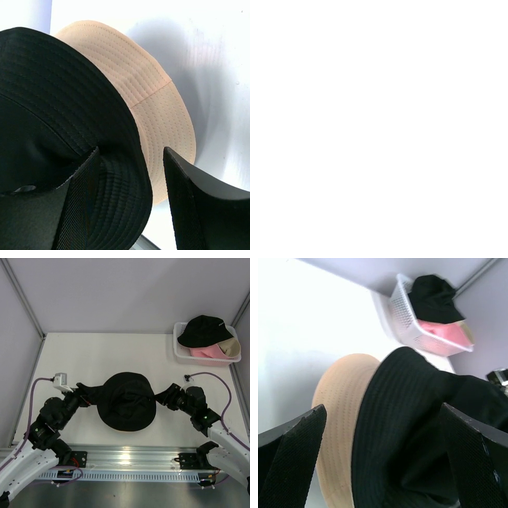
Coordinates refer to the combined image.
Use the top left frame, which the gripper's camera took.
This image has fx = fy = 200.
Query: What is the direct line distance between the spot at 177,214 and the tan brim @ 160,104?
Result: They're about 118 mm apart.
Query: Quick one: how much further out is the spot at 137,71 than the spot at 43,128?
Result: 47 mm, approximately.
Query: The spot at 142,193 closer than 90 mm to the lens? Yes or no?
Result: no
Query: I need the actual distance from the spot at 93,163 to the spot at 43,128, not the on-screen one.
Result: They're about 49 mm apart.
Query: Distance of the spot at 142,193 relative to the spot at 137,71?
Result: approx 108 mm
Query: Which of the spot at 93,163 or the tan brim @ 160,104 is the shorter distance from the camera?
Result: Should be the spot at 93,163.
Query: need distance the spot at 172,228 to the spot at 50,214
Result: I'd say 266 mm.
